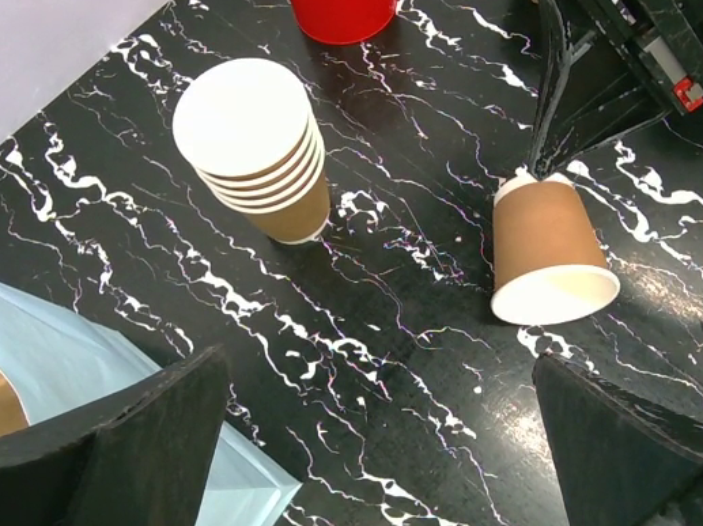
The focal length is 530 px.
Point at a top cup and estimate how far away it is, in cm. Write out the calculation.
Pixel: (242, 116)
Endpoints: (194, 164), (287, 71)
Apparent span = sqrt((287 - 194)^2 + (164 - 71)^2) = 132 px
True span ≈ 8.5 cm
Depth = focal length * true span / apparent span = 530 * 8.5 / 132 = 34.1 cm
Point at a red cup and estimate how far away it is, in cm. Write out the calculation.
Pixel: (341, 3)
Endpoints: (293, 5), (395, 5)
Apparent span = 395 - 293 = 102 px
True span ≈ 9.8 cm
Depth = focal length * true span / apparent span = 530 * 9.8 / 102 = 50.9 cm
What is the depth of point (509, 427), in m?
0.398
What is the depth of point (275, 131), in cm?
33.1
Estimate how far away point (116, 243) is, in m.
0.478
